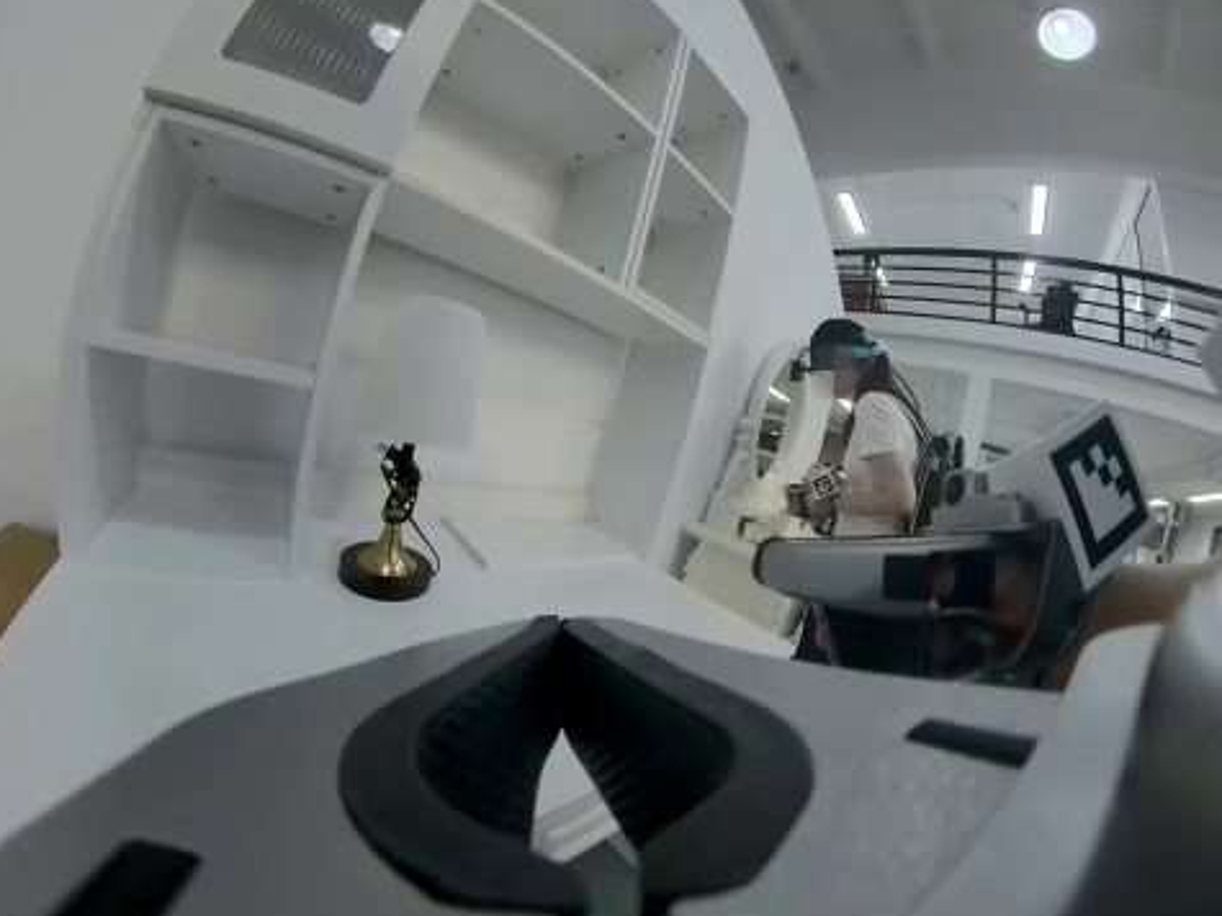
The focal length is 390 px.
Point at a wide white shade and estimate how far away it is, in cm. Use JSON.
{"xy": [423, 379], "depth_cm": 42.2}
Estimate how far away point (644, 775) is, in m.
0.07
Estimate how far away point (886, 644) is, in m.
0.14
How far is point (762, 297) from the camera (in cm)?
139.2
